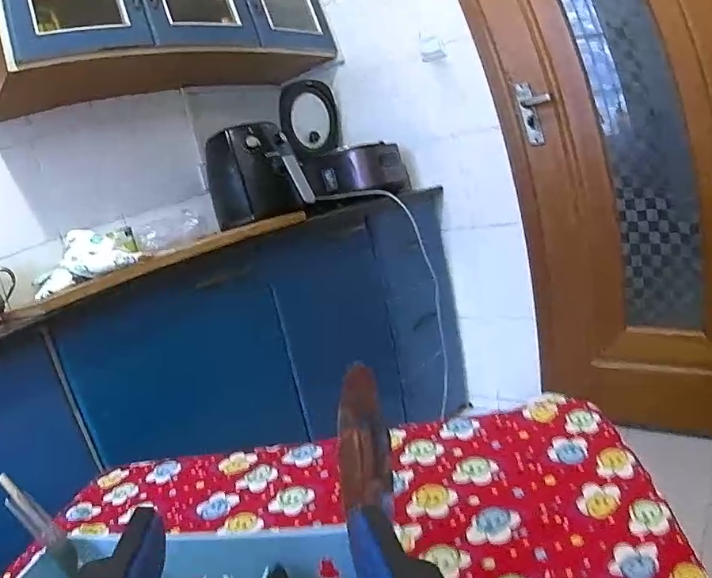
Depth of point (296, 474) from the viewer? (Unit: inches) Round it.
Roughly 17 in.

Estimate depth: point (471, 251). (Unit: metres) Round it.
Close to 1.56 m.

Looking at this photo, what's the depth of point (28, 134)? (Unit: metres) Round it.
Somewhere near 1.04 m.

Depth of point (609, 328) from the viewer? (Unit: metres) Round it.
Roughly 1.31 m from the viewpoint.

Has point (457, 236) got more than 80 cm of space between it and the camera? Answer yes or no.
yes

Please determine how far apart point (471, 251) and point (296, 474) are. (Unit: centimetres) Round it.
About 125 cm, straight-line.

